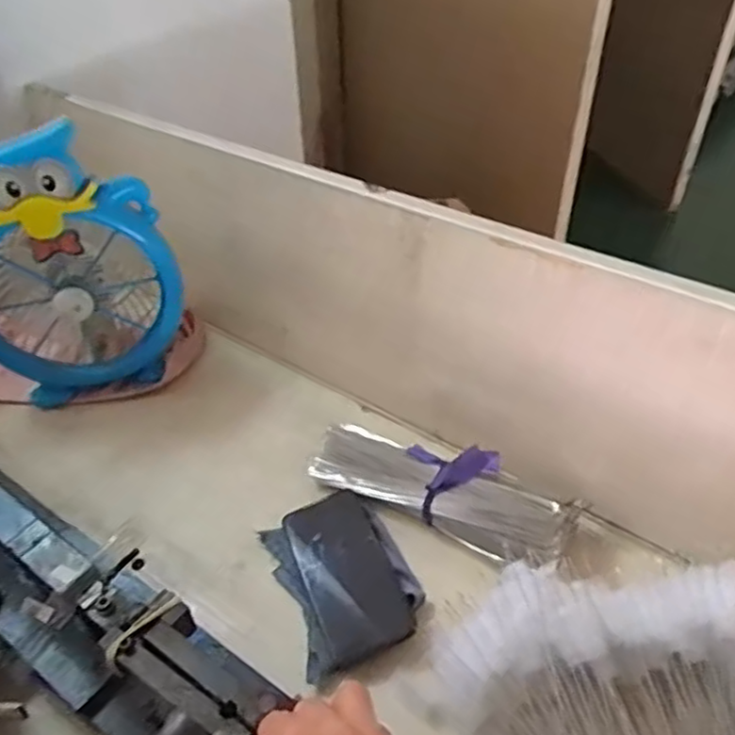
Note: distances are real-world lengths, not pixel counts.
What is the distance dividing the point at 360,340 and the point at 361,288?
0.199ft

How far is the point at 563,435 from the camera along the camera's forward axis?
2.099 ft

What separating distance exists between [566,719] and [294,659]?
0.231m

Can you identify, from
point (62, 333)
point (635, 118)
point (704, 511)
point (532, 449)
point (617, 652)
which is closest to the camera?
point (617, 652)

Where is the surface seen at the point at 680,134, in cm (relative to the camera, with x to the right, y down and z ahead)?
(101.7, -75.7, 225.2)

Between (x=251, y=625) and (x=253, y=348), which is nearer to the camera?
(x=251, y=625)

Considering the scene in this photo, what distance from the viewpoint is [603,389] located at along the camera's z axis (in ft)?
1.946

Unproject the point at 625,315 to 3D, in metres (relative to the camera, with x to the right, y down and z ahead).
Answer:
(0.204, -0.041, 0.550)

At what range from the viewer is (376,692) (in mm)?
565

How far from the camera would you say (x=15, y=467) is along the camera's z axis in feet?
2.542

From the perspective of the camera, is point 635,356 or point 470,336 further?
point 470,336

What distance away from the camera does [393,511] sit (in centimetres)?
70.0

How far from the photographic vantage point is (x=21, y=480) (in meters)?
0.770

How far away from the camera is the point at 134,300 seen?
893 millimetres

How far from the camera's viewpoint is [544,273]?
0.557m

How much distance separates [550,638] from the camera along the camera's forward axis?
1.735 ft

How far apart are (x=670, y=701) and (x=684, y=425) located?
0.209 meters

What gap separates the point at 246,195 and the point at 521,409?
397mm

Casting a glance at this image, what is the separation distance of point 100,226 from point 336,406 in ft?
1.071

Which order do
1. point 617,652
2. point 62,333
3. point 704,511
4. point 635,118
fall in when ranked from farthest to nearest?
1. point 635,118
2. point 62,333
3. point 704,511
4. point 617,652

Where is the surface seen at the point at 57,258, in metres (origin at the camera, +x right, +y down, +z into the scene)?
(-0.336, -0.118, 0.754)

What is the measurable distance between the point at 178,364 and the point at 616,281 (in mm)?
539

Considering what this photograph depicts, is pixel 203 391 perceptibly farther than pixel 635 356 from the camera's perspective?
Yes
